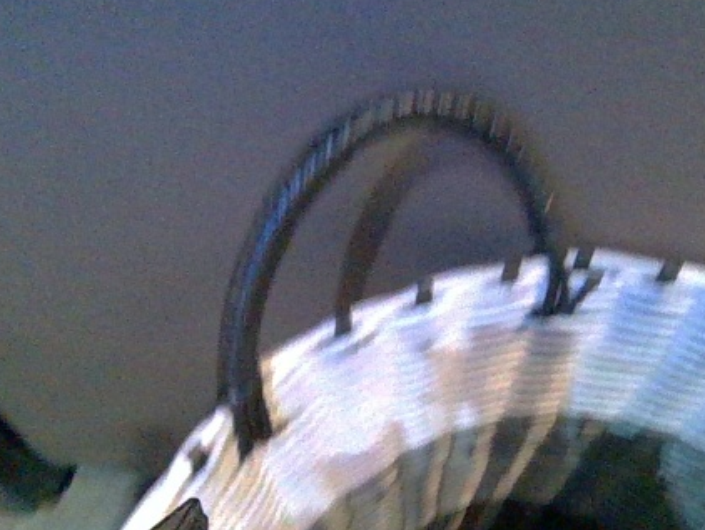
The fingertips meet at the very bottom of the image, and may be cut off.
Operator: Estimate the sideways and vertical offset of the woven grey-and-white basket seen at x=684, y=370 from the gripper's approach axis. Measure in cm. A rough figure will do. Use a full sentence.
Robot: It's 11 cm to the right and 9 cm down in the gripper's frame.
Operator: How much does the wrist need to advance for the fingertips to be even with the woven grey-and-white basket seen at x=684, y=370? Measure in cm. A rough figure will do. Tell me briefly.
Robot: Around 18 cm forward.
